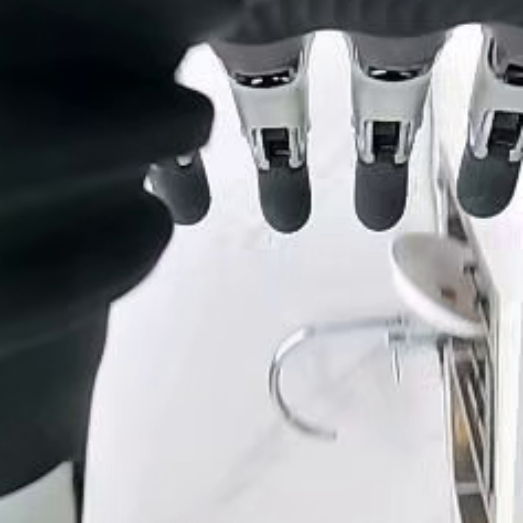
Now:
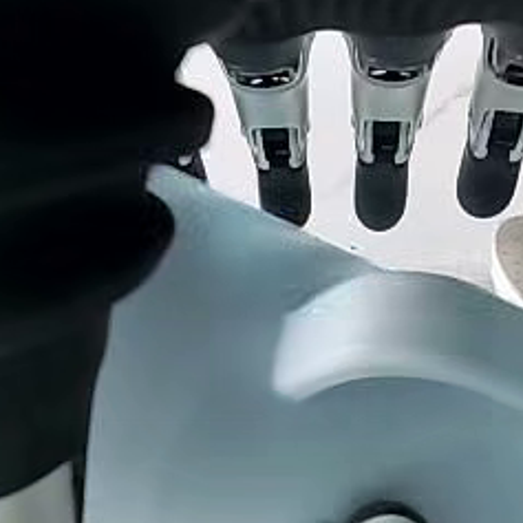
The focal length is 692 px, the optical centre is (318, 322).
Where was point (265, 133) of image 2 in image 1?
on the gripper
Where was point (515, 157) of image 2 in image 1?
on the gripper
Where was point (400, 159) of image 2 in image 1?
on the gripper
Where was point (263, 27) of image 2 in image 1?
on the gripper
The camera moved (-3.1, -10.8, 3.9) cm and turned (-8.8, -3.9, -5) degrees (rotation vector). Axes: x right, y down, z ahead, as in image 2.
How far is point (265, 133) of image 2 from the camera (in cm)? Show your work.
In image 1: it moves with the camera, so can't triangulate
Estimated depth ≈ 15.9 cm
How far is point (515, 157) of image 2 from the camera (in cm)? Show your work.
In image 1: it moves with the camera, so can't triangulate
Estimated depth ≈ 16.2 cm
